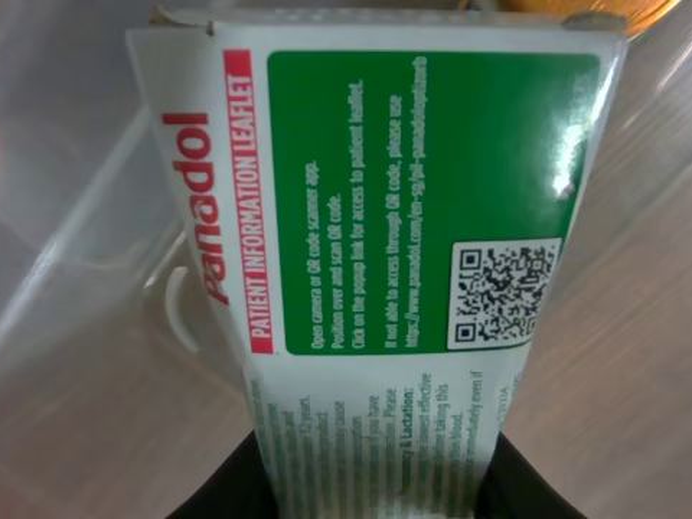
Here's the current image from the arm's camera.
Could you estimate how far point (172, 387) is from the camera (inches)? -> about 7.2 in
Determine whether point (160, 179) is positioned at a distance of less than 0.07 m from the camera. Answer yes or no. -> no
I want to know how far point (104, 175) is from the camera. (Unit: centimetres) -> about 16.4 cm
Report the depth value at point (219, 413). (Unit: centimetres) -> about 18.3 cm
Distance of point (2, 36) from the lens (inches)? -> about 6.2 in
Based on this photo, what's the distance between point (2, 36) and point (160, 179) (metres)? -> about 0.064 m
